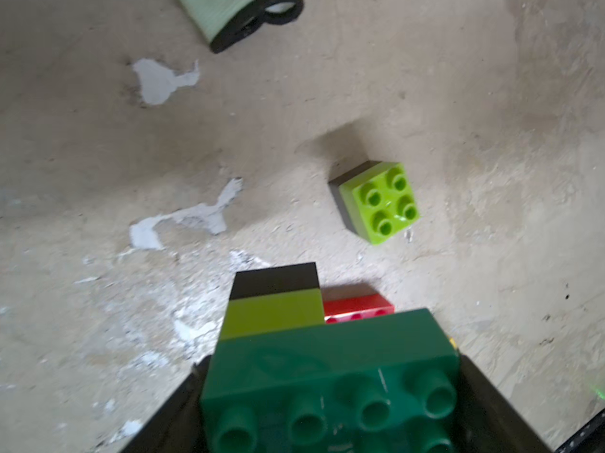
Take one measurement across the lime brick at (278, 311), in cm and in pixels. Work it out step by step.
Actual size ≈ 3.1 cm
Edge pixels: (223, 321), (323, 304)
Apparent size = √((323 - 223)² + (321 - 304)²) = 101 px
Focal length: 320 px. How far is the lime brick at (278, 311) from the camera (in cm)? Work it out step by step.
Depth = focal length × actual size / apparent size = 320 × 3.1 / 101 = 9.8 cm
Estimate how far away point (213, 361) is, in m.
0.082
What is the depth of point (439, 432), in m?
0.067
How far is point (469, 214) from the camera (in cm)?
23.8
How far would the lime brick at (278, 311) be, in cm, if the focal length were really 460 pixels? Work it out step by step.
Depth = focal length × actual size / apparent size = 460 × 3.1 / 101 = 14.1 cm
